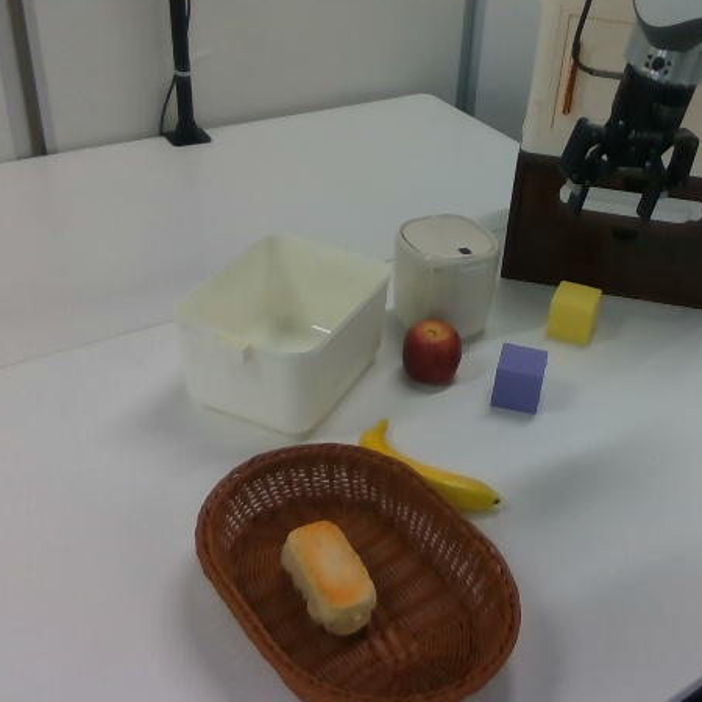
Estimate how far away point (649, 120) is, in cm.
95.6
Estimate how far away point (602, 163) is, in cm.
99.5
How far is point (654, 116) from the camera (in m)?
0.953
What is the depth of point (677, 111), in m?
0.956
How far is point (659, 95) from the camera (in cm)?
94.2
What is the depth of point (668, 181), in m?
1.038
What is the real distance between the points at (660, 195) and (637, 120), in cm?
11.8
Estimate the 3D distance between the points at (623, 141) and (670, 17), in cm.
21.6
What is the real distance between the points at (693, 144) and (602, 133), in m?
0.108
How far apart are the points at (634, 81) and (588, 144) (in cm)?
7.5
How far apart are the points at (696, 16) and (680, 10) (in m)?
0.015
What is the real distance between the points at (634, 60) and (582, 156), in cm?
10.8
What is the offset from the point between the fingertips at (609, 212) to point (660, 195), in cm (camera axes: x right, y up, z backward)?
5.6, 1.8, 0.6
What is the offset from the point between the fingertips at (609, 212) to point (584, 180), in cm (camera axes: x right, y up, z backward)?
-3.5, 2.8, 5.4
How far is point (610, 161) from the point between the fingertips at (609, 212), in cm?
7.9
